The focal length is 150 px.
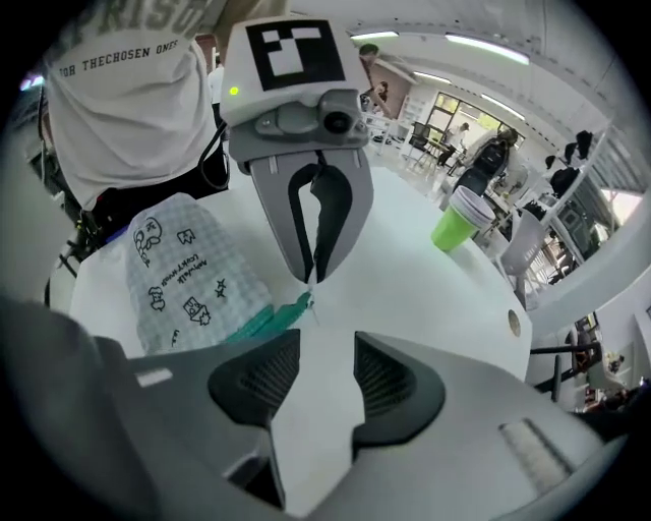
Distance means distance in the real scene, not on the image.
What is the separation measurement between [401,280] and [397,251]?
0.152 feet

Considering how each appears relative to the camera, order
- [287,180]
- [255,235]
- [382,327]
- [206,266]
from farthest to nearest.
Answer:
[255,235]
[382,327]
[206,266]
[287,180]

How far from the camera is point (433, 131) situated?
9.647 feet

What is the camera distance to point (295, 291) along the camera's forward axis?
152 mm

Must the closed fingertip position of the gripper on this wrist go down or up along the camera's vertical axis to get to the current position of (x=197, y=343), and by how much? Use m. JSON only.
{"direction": "down", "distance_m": 0.022}

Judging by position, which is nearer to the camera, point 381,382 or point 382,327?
point 381,382

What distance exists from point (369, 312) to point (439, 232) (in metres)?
0.193

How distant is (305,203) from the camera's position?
0.779 ft

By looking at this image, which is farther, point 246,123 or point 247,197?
point 247,197

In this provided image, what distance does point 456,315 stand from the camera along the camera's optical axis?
0.166 m

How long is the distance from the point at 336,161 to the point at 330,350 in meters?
0.159

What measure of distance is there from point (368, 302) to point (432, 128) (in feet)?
16.821

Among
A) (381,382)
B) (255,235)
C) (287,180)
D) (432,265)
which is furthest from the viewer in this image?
(432,265)

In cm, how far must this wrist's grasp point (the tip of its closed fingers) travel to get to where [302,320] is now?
3.9

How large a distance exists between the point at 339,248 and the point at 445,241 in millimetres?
216

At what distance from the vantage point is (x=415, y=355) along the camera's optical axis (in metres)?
0.065

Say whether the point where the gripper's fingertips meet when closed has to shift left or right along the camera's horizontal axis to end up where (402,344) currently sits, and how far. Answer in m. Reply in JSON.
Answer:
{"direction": "right", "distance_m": 0.050}

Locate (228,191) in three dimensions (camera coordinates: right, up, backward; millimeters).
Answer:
(-173, 109, -224)

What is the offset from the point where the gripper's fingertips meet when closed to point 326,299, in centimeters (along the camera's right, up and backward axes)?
(0.4, 0.7, -4.8)

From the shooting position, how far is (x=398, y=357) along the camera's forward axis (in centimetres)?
6.5

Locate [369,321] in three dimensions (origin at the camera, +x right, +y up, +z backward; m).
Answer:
(0.042, -0.068, -0.149)

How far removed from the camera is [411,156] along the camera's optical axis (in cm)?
319.3

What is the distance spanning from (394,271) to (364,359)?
0.429ft

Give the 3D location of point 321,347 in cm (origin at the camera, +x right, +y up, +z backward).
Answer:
(-0.7, -8.4, -12.8)

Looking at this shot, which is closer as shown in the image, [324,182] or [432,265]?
[324,182]

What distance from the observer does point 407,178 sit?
235.4cm

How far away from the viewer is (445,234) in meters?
0.219
